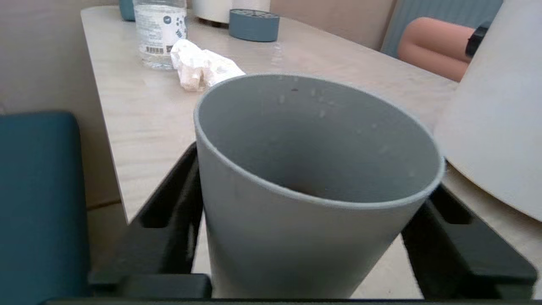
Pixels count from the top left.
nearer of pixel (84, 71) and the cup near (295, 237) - The cup near (295, 237).
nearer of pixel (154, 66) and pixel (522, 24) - Pixel (522, 24).
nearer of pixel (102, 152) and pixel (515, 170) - Pixel (515, 170).
